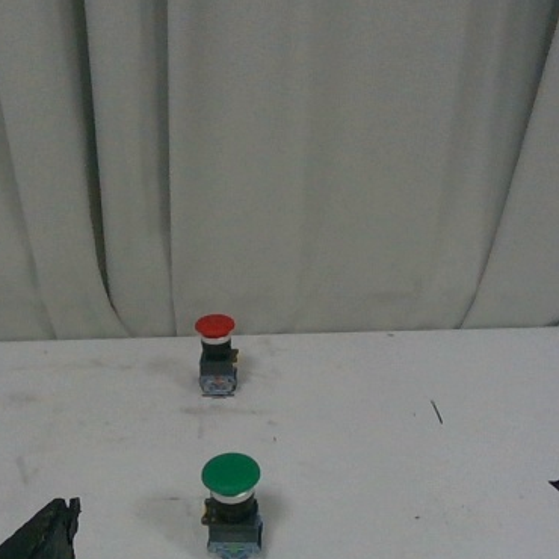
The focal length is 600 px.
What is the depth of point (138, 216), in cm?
60.4
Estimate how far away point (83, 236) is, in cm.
61.2
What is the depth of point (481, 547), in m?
0.422
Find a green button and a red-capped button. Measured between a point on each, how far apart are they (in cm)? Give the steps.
Green button: at (231, 473), depth ≈ 38.4 cm
Red-capped button: at (213, 325), depth ≈ 56.8 cm
Difference in the image plane ≈ 10.9 cm
Depth difference = 56.8 − 38.4 = 18.4 cm
Total distance = √(difference in the image plane² + depth difference²) = √(10.9² + 18.4²) = 21.4 cm
